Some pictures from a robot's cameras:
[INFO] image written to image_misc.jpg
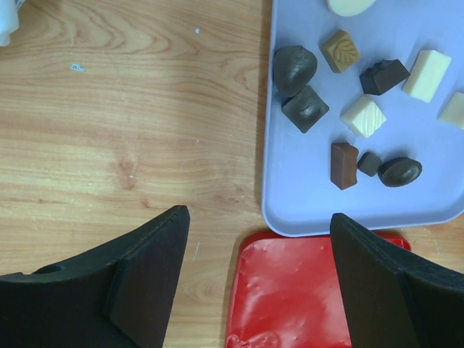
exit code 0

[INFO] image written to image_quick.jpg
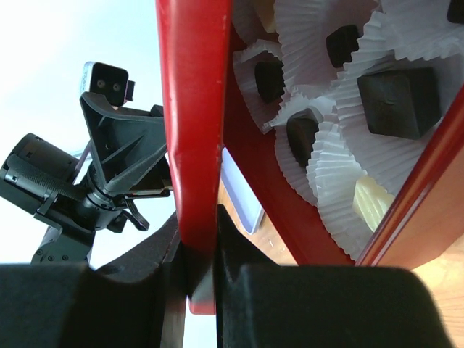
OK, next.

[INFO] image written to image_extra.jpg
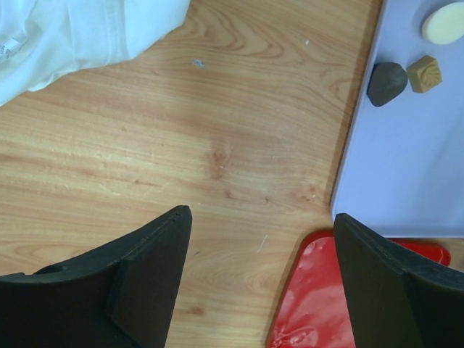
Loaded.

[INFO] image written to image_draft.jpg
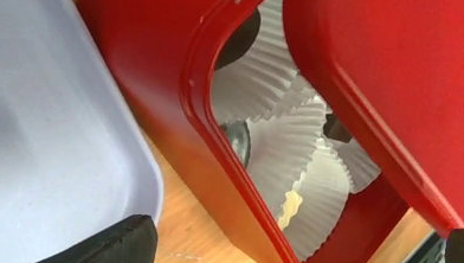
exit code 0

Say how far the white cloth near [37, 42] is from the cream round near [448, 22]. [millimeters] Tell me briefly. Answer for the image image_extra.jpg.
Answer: It's about 271 mm.
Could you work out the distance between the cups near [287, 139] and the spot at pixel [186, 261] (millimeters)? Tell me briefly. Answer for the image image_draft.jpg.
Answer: My estimate is 88 mm.
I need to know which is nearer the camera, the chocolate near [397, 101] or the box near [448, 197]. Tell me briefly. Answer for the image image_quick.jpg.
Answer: The closer one is the box.
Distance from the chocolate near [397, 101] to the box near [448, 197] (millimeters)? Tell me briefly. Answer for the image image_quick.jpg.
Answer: About 51 mm, straight-line.
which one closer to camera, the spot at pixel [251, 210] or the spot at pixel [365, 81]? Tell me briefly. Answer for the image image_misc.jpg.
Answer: The spot at pixel [365, 81] is the nearer one.
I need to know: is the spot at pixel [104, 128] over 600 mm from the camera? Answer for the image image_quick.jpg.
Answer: Nope
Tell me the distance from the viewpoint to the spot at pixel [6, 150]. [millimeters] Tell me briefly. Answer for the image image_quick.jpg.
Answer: Its depth is about 812 mm.
